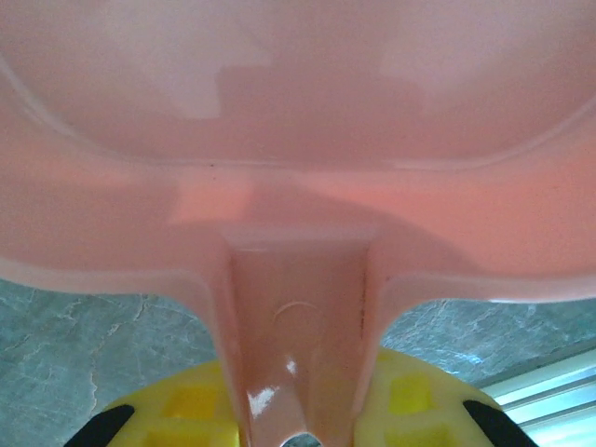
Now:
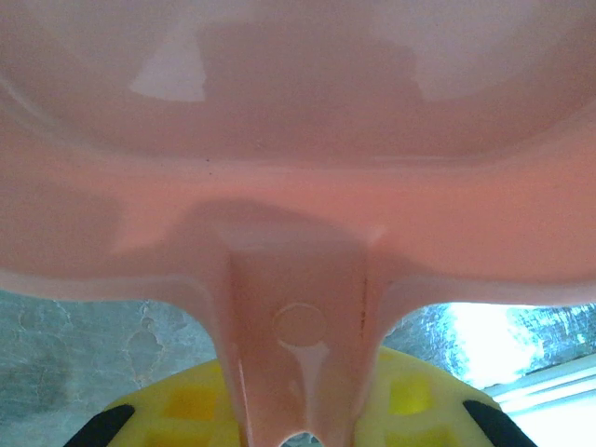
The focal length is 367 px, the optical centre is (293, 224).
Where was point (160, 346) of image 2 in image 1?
hidden
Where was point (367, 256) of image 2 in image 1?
moved
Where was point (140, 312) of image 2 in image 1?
hidden
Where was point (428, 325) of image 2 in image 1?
hidden
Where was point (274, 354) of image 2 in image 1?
moved
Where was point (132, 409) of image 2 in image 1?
on the gripper
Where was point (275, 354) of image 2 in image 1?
moved
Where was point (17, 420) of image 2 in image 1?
out of view
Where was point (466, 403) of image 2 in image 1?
on the gripper
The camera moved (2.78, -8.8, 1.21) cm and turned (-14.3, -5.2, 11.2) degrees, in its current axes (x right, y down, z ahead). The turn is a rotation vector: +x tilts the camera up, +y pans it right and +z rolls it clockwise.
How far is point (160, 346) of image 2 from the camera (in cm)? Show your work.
In image 1: hidden, so can't triangulate
Depth ≈ 17.8 cm
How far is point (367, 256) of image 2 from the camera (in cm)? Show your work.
In image 1: it moved, so can't triangulate
Depth ≈ 5.6 cm
